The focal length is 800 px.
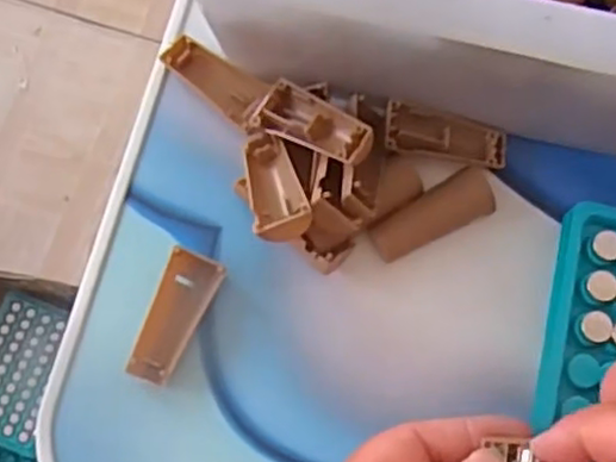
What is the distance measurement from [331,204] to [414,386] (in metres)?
0.078

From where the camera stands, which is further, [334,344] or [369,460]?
[334,344]

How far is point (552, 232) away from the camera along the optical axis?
314mm

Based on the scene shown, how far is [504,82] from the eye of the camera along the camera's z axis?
0.319m

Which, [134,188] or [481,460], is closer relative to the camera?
[481,460]

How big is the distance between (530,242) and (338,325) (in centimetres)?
8.3

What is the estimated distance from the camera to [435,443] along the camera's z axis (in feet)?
0.874

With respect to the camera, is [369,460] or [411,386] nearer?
[369,460]

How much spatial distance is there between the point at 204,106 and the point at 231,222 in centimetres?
5.0

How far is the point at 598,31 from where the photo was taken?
0.693 ft

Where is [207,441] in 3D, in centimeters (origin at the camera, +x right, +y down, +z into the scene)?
(-3.7, 7.8, 29.7)

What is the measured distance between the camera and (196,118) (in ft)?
1.069

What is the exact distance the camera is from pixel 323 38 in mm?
307

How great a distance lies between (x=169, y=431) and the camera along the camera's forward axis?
29.7cm

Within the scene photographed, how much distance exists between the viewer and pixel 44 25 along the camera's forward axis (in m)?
0.941

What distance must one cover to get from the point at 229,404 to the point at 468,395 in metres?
0.091

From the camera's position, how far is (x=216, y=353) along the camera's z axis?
0.992 feet

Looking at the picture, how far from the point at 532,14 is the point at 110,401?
19.9 cm

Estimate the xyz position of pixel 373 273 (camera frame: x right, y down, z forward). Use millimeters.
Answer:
(26, 17, 314)

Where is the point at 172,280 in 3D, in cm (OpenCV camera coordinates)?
(-5.1, 1.9, 30.4)

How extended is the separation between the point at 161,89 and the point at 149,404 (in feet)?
0.414
